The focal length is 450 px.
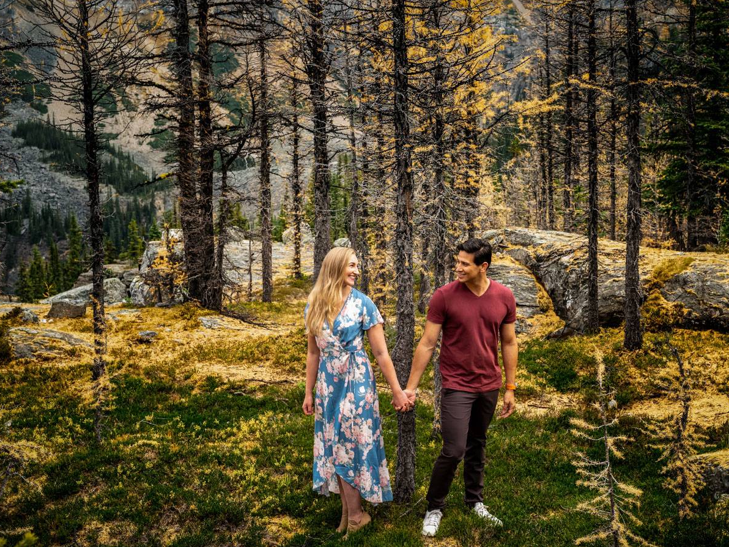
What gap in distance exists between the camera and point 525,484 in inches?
263

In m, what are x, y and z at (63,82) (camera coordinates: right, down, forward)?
(-5.53, -3.55, 9.23)

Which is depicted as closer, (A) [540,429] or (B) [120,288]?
(A) [540,429]

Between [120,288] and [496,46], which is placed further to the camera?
[120,288]

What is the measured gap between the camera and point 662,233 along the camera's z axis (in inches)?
1005

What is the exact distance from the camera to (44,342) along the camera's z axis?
545 inches

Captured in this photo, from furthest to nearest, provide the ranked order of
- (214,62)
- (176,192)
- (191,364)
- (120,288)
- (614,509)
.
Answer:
(120,288), (176,192), (214,62), (191,364), (614,509)

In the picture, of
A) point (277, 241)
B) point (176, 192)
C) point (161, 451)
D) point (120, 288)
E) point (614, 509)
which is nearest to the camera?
point (614, 509)

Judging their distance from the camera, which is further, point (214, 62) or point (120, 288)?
point (120, 288)

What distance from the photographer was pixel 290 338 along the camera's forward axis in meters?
15.0

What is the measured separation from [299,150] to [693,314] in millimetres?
19565

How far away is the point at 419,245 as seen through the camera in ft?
40.4

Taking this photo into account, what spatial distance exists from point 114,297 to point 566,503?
4271 cm

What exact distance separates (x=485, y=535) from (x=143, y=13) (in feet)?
40.8

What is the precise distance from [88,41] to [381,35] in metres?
5.83

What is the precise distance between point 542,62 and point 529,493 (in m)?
23.1

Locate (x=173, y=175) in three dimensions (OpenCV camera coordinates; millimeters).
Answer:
(-5959, -3101, 15277)

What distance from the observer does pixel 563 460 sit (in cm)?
734

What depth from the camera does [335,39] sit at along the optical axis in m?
6.56

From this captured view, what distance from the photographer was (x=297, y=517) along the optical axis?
20.5 ft

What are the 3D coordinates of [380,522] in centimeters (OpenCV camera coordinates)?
(22, 313, 564)

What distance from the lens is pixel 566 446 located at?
788 cm

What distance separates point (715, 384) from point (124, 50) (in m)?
14.4
